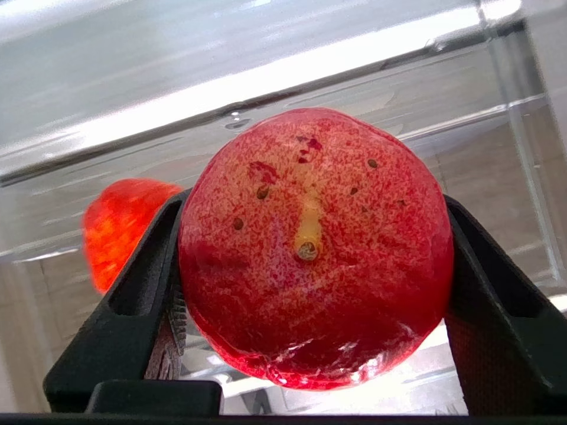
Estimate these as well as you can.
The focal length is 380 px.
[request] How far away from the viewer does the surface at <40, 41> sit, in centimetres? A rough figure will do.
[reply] About 27 centimetres.
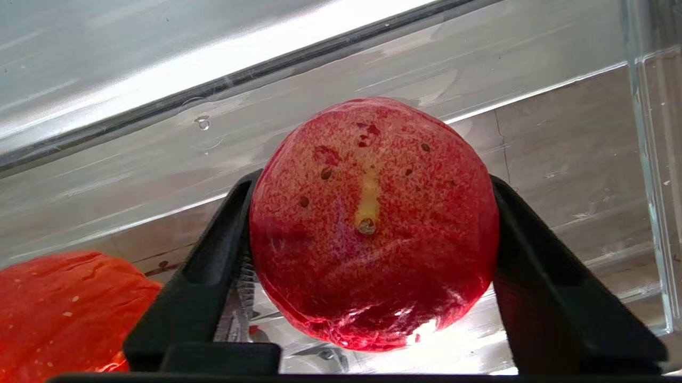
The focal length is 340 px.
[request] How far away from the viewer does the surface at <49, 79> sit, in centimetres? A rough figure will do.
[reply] About 18 centimetres.
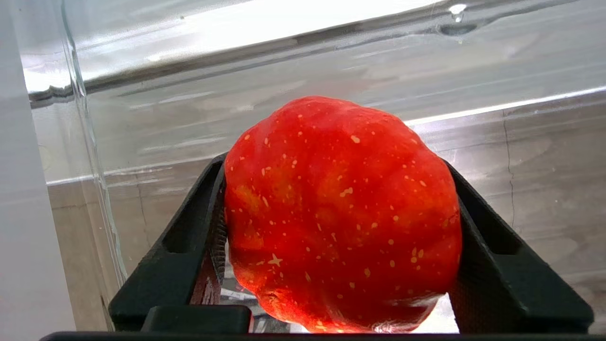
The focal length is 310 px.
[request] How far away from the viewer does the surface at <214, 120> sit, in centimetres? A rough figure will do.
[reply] About 21 centimetres.
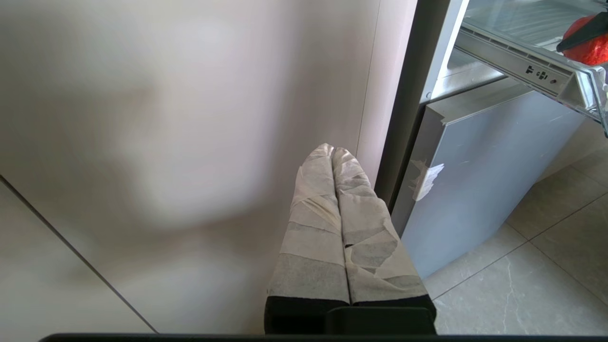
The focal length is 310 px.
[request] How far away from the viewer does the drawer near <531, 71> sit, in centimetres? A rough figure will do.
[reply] About 44 centimetres.
